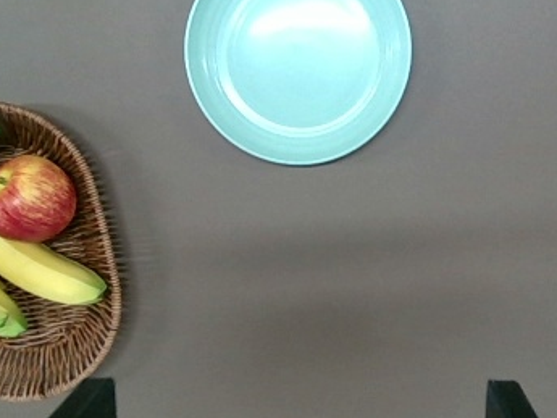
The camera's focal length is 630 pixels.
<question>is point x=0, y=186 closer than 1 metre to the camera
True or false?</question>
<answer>true</answer>
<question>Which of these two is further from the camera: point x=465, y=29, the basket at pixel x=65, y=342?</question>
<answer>the basket at pixel x=65, y=342</answer>
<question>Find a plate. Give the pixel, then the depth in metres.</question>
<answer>x=297, y=50, 0.554 metres</answer>
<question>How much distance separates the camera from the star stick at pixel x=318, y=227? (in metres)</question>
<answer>I don't see any star stick in this image.</answer>
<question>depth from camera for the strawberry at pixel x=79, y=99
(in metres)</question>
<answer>The camera can't see the strawberry from here.</answer>
